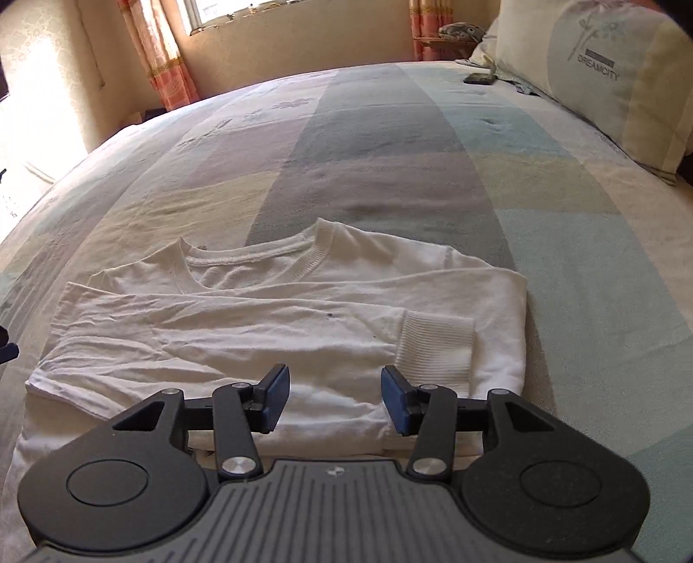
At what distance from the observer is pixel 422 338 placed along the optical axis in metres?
0.183

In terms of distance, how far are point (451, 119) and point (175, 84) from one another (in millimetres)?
2220

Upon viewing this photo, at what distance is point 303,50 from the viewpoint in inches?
67.43

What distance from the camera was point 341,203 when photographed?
0.314m

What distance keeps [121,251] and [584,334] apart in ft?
1.639

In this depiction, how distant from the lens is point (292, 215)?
0.315 meters

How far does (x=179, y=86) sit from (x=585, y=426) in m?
2.585

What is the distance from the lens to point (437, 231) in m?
0.267

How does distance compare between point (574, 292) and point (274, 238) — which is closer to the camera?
point (574, 292)

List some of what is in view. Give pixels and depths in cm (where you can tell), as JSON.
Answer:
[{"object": "pillow", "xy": [607, 74]}, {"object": "striped bedspread", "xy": [390, 143], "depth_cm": 39.9}, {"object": "white long-sleeved shirt", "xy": [269, 329], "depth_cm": 21.3}, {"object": "ribbed cuff", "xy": [438, 347], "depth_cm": 17.8}]

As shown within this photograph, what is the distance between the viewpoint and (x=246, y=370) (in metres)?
0.192

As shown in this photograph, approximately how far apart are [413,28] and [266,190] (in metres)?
1.992

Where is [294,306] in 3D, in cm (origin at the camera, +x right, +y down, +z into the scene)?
(-2.8, 0.6, 22.1)

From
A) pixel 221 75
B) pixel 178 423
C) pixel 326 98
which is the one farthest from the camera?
pixel 221 75

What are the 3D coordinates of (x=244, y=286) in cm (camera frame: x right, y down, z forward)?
(-7.4, -0.9, 25.7)

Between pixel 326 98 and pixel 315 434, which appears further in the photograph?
pixel 326 98

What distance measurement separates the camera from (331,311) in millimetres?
213

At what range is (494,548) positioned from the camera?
0.033m
